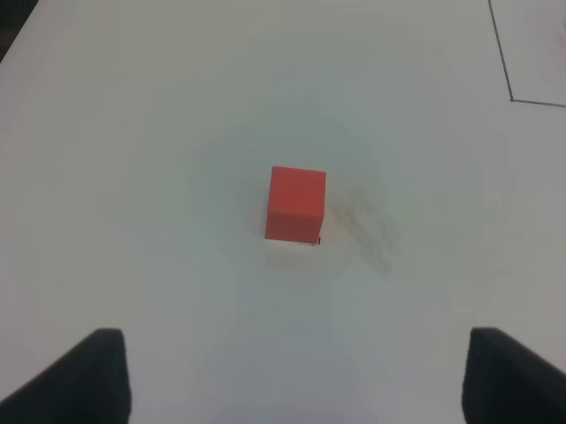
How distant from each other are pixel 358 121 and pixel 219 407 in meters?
0.285

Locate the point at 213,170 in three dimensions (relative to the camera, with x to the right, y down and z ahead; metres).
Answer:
(-0.057, -0.032, 0.451)

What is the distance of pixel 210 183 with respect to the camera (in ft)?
1.454

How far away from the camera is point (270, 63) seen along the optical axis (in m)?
0.545

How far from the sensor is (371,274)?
398mm

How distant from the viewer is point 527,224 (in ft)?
1.429

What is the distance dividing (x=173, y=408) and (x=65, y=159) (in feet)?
0.758

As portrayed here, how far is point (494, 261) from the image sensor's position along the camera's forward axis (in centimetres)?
41.1

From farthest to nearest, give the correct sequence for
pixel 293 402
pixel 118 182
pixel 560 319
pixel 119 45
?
pixel 119 45, pixel 118 182, pixel 560 319, pixel 293 402

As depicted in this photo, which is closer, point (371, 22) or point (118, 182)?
point (118, 182)

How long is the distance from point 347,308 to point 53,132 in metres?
0.292

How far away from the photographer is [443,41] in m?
0.584

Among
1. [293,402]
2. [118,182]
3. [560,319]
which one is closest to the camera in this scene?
[293,402]

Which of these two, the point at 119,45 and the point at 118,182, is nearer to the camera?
the point at 118,182

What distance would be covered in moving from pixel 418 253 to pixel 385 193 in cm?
6.2

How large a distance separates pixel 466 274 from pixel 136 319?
0.787ft

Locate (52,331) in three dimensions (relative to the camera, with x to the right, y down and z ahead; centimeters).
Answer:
(-15.1, 8.1, 35.7)

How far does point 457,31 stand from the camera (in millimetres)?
597

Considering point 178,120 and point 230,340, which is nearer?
point 230,340

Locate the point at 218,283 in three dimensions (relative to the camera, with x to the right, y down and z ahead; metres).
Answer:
(-0.045, 0.054, 0.386)

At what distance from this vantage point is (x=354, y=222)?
42.7 centimetres

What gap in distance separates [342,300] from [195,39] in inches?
12.92

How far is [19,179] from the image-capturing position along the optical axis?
0.433 m
